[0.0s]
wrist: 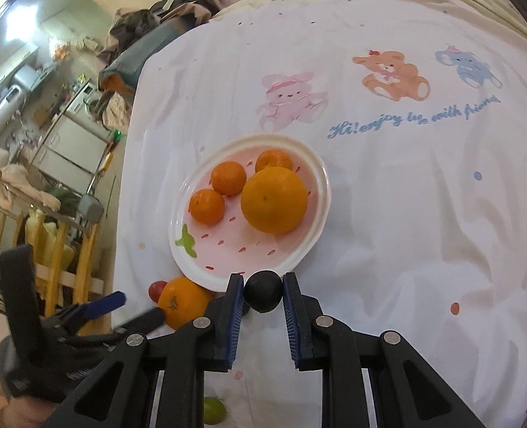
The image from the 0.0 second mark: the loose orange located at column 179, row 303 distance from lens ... 195 millimeters.
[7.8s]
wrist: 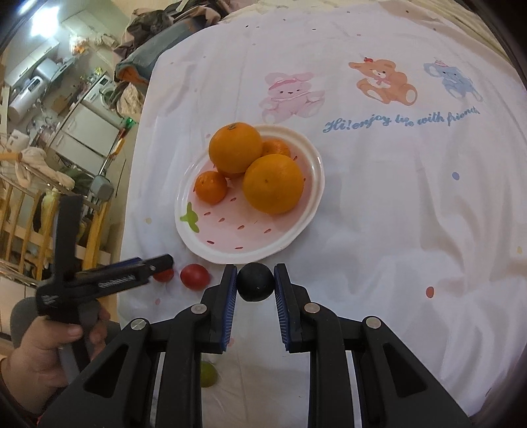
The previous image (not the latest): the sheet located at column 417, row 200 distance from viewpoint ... 175 millimeters.
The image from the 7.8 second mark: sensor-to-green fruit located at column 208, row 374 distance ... 163 millimeters.
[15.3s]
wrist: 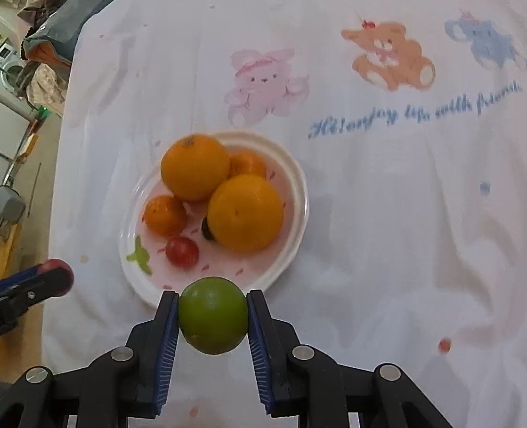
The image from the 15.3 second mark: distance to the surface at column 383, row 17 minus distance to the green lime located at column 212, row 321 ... 219 millimeters.
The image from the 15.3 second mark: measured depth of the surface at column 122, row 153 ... 367 millimeters.
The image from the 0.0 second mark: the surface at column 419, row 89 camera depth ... 216 millimeters.
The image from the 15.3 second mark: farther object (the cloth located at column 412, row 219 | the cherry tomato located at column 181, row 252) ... The cherry tomato.
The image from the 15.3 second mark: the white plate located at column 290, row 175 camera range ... 264 millimeters.
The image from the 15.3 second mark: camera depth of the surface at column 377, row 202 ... 234 millimeters.
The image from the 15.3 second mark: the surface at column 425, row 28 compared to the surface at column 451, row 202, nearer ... The surface at column 451, row 202.
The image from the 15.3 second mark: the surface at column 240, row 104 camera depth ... 343 millimeters.
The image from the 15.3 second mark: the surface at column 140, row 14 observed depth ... 502 millimeters.
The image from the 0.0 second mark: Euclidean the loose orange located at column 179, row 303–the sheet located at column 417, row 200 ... 249 millimeters.
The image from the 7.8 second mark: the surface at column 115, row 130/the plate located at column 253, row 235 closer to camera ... The plate located at column 253, row 235.
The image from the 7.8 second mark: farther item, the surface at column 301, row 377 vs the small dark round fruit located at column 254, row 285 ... The surface at column 301, row 377.
